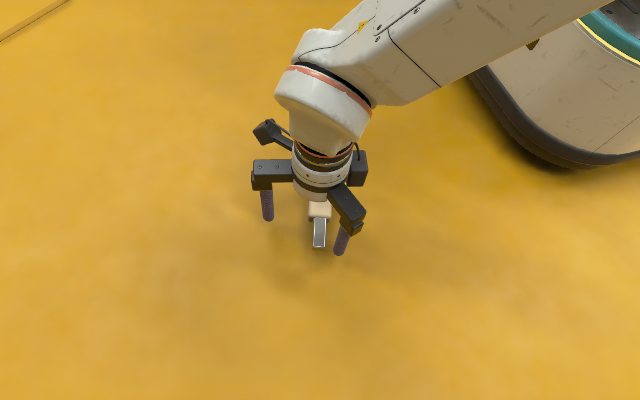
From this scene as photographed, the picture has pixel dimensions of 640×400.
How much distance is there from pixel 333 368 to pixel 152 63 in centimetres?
63.1

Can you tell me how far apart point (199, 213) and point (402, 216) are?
0.320 meters

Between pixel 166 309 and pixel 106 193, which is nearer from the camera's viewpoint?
pixel 166 309

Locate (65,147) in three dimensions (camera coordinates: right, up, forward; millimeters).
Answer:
(-410, 85, 573)

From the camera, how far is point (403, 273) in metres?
0.532

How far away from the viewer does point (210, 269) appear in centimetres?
50.2

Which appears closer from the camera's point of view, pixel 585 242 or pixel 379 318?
pixel 379 318

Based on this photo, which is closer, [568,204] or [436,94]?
[568,204]

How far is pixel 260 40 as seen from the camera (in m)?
0.753

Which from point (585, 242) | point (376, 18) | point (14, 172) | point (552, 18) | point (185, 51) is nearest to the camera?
point (552, 18)

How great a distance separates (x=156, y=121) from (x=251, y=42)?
0.891ft

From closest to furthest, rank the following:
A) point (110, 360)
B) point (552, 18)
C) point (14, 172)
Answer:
point (552, 18) → point (110, 360) → point (14, 172)

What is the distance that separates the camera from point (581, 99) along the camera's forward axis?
51.9cm

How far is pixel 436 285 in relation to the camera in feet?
1.733

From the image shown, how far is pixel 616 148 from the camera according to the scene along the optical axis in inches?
22.06

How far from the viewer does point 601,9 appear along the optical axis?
46.8 cm

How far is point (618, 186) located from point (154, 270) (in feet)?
2.668

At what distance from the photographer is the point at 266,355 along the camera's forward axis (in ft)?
1.496

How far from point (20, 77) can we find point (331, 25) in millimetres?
611

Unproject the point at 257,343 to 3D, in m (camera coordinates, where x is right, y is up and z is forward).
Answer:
(-0.081, -0.186, 0.462)

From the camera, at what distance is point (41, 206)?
0.520 m

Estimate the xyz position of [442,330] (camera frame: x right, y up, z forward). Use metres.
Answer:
(0.171, -0.182, 0.497)

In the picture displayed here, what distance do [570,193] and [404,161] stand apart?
30.6 cm
